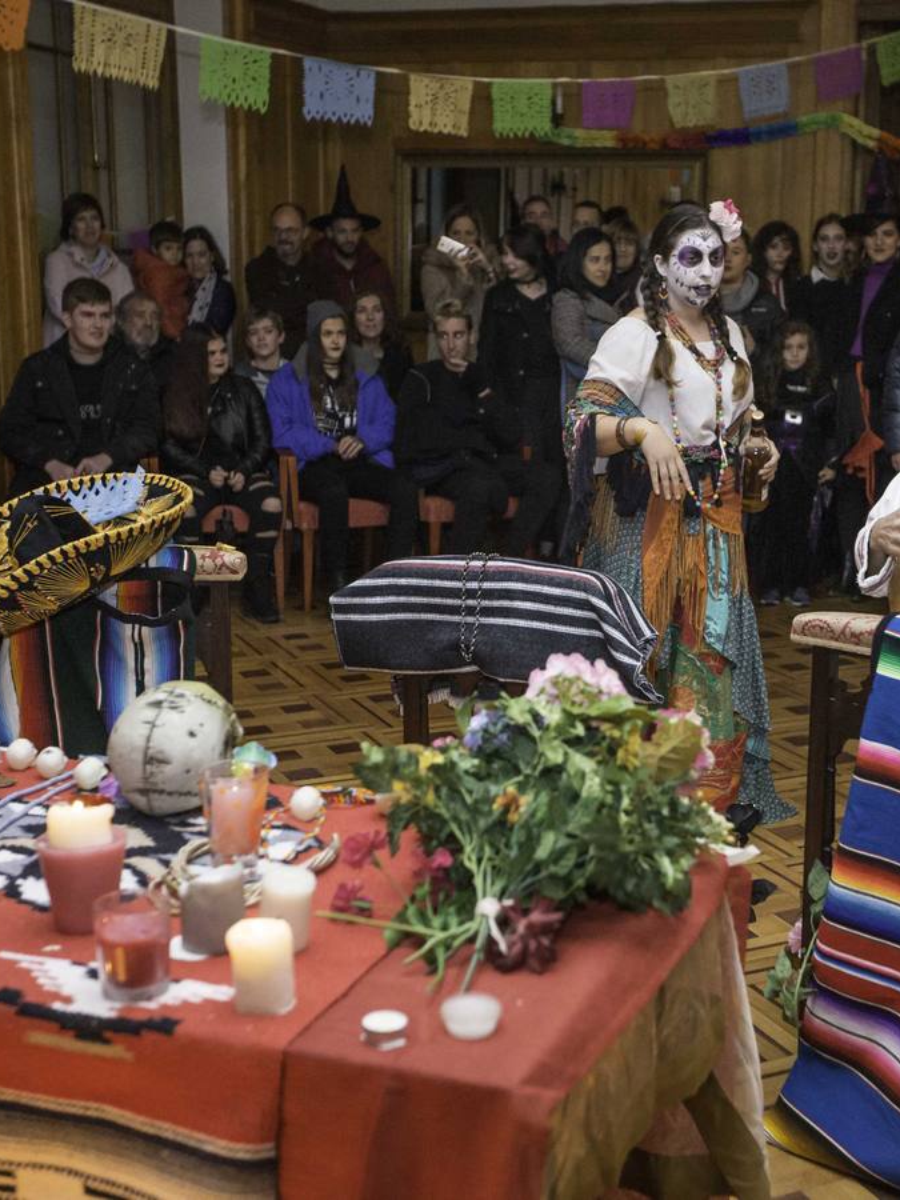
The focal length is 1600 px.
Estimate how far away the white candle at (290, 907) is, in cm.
170.7
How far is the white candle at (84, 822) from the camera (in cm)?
182.7
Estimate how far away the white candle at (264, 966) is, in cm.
156.4
